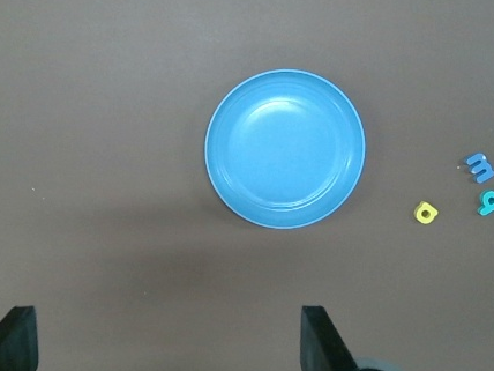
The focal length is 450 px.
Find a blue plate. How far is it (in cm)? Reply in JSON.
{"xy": [285, 133], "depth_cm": 56.5}
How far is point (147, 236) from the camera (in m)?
0.589
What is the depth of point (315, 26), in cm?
55.9
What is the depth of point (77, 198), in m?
0.585
